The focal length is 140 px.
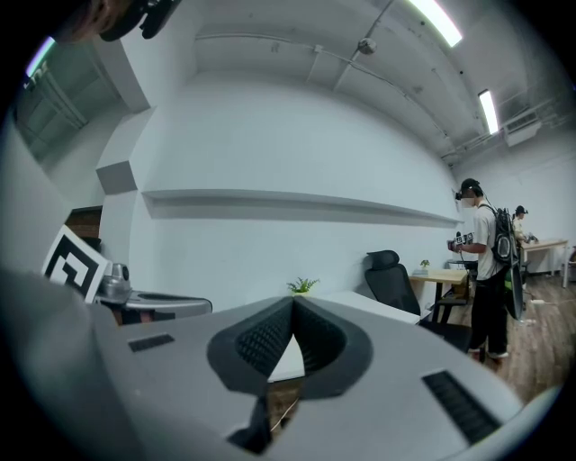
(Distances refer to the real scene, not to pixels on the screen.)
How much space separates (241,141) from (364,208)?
1.21 meters

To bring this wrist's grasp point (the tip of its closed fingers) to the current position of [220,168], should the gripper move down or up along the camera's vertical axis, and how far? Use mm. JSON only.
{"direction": "up", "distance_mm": 427}

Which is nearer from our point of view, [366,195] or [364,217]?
[366,195]

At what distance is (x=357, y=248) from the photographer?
1138 millimetres

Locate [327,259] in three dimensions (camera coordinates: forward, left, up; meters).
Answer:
(1.039, -0.283, -0.250)

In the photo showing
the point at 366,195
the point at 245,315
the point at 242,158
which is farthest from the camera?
the point at 366,195

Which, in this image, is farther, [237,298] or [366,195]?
[366,195]

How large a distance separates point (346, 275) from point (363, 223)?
19.73 inches

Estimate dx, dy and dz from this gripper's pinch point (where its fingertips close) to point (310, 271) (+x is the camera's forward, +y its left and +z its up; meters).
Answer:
(0.882, -0.148, -0.272)

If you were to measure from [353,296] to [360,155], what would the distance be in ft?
4.01

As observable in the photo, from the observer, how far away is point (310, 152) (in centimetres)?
95.2

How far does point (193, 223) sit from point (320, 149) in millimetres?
1099

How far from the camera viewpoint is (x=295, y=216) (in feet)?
3.35

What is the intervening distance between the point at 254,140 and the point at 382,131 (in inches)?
64.90

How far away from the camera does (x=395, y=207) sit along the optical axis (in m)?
1.21

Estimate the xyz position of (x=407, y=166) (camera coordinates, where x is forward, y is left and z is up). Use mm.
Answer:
(1370, -1522, 816)

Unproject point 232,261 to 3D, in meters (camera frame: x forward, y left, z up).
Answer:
(0.853, 0.393, -0.223)

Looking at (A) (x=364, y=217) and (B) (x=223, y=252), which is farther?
(A) (x=364, y=217)

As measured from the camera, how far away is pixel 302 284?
0.87 metres

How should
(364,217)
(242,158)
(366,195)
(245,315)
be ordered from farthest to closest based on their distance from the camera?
(364,217), (366,195), (242,158), (245,315)

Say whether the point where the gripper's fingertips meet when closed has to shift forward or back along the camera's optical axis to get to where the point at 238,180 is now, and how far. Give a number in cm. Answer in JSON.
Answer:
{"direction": "forward", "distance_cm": 67.5}

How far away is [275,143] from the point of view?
881 mm

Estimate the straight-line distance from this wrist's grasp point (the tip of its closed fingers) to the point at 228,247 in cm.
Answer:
86.4

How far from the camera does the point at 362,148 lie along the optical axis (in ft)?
3.74

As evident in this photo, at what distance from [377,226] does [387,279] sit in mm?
541

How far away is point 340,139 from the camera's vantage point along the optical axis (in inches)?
42.17

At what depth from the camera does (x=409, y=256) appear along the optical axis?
1361 mm
